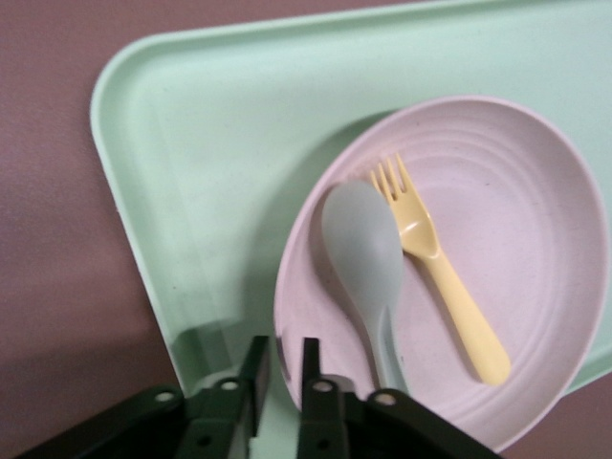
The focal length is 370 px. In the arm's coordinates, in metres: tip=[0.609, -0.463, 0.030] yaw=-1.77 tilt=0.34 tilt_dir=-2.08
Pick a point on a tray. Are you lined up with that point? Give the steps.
Tray: pixel (209, 143)
Where the gripper would land: (285, 373)
Offset right in the picture ≈ -0.024 m
Offset up in the picture ≈ 0.100 m
Picture right, in the arm's axes = (cos(yaw), sin(yaw)) = (cos(-1.77), sin(-1.77)) = (-0.198, -0.980)
Picture up, in the arm's axes = (-sin(yaw), cos(yaw)) = (0.980, -0.198)
Move = offset right · picture right + offset up · picture up = -0.024 · (-0.198, -0.980) + 0.100 · (0.980, -0.198) = (0.103, 0.004) m
New position = tip + move = (0.609, -0.463) + (0.103, 0.004) = (0.712, -0.459) m
Distance to move = √(0.103² + 0.004²) = 0.103 m
Lined up (within 0.02 m)? 0.103 ≥ 0.02, so no
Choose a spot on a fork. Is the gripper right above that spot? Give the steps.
Fork: pixel (440, 277)
Where the gripper would land: (285, 373)
Offset right in the picture ≈ 0.089 m
Offset up in the picture ≈ 0.031 m
Picture right, in the arm's axes = (cos(yaw), sin(yaw)) = (cos(-1.77), sin(-1.77)) = (-0.198, -0.980)
Picture up, in the arm's axes = (-sin(yaw), cos(yaw)) = (0.980, -0.198)
Move = offset right · picture right + offset up · picture up = 0.089 · (-0.198, -0.980) + 0.031 · (0.980, -0.198) = (0.013, -0.093) m
New position = tip + move = (0.609, -0.463) + (0.013, -0.093) = (0.622, -0.556) m
Distance to move = √(0.013² + (-0.093)²) = 0.094 m
Lined up (within 0.02 m)? 0.094 ≥ 0.02, so no
